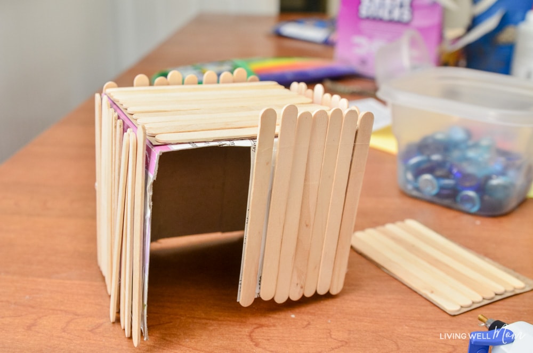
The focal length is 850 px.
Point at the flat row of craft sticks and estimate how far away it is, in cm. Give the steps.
Location: (120, 215)
Endpoints: (105, 98), (135, 345)
Span in pixels = √((135 − 105)² + (345 − 98)²) = 249 px
True span ≈ 12.9 cm
Depth = focal length × true span ÷ span in pixels = 850 × 12.9 ÷ 249 = 44.0 cm
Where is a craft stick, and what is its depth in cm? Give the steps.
Location: (138, 238)
Endpoints: (135, 345), (141, 126)
Span in pixels = √((141 − 135)² + (345 − 126)²) = 219 px
True span ≈ 10.9 cm
Depth = focal length × true span ÷ span in pixels = 850 × 10.9 ÷ 219 = 42.3 cm
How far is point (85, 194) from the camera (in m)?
0.602
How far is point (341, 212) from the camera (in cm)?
46.9
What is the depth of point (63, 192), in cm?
60.1
